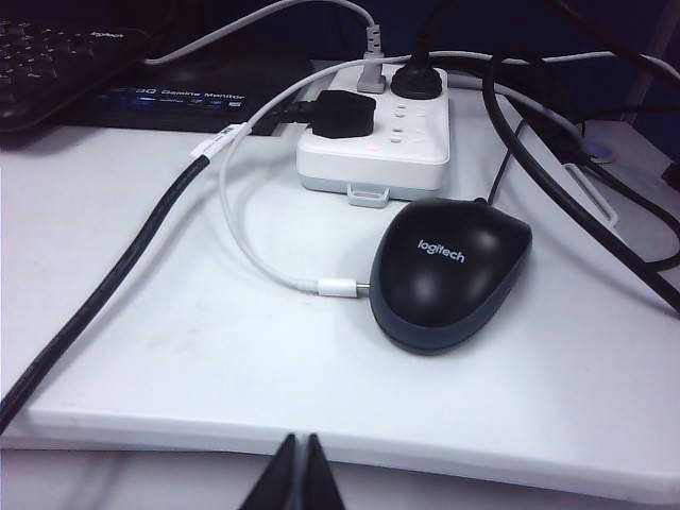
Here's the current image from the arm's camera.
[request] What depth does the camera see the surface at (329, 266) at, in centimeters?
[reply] About 24.1 cm.
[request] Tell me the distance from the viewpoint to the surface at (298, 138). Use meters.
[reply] About 0.359 m.
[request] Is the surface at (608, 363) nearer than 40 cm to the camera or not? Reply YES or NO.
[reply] YES.
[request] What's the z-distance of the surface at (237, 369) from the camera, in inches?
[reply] About 7.4 in.
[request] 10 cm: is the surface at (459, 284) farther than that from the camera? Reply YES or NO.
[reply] YES.
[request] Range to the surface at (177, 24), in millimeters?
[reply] About 414 mm.
